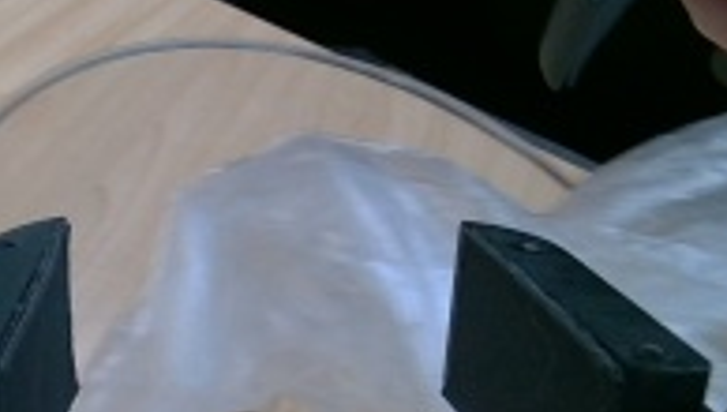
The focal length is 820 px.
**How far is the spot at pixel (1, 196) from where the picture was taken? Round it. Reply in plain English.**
The camera's distance to the spot at pixel (1, 196) comes out to 35 centimeters.

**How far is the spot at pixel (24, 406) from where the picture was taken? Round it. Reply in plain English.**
The range from the camera to the spot at pixel (24, 406) is 7 centimeters.

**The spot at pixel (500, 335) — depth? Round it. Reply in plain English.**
Along the camera's viewing axis, the spot at pixel (500, 335) is 10 centimeters out.

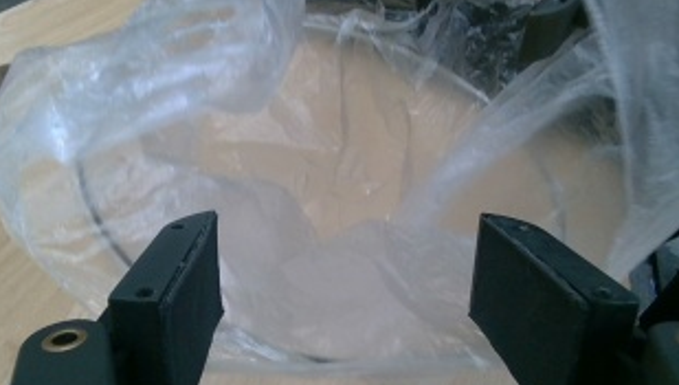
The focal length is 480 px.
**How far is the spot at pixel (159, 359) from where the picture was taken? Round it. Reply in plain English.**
The camera's distance to the spot at pixel (159, 359) comes out to 7 centimeters.

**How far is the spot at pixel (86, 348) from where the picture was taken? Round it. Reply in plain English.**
The range from the camera to the spot at pixel (86, 348) is 6 centimeters.

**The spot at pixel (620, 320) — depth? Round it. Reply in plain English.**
Along the camera's viewing axis, the spot at pixel (620, 320) is 7 centimeters out.

